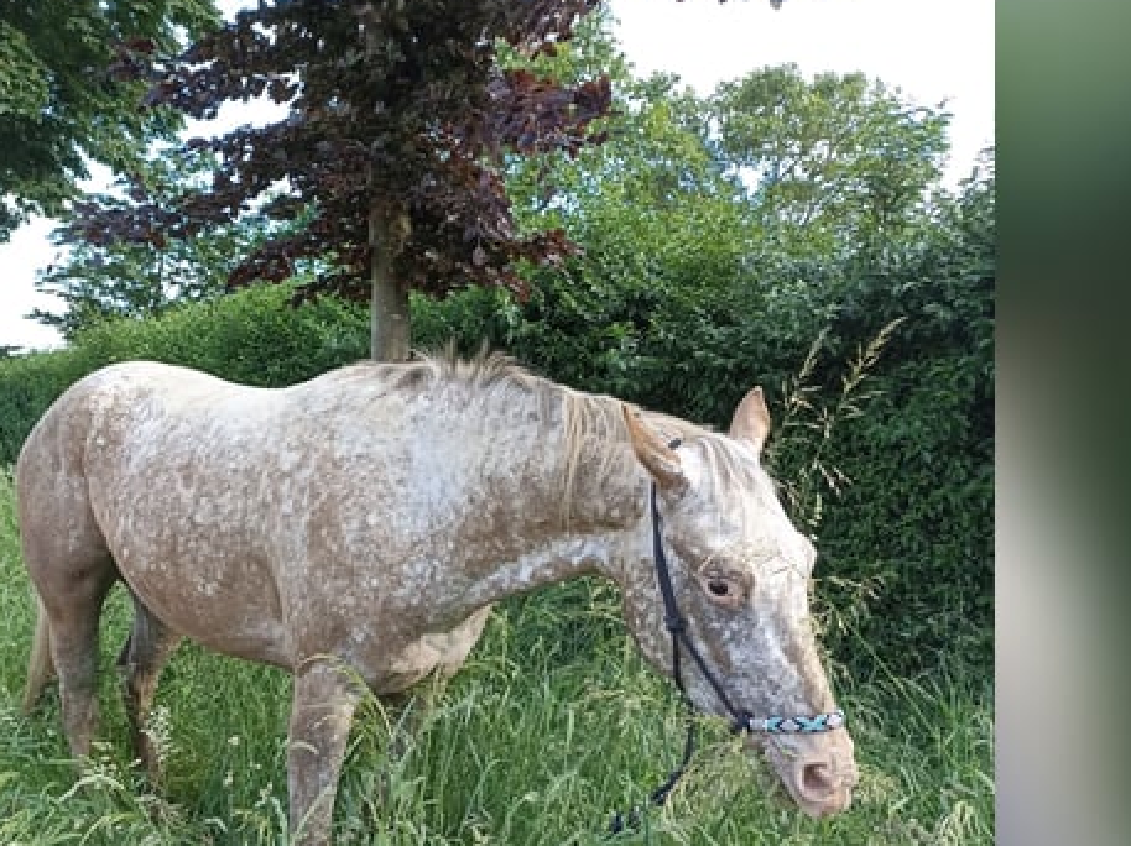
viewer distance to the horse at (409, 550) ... 2.61 m
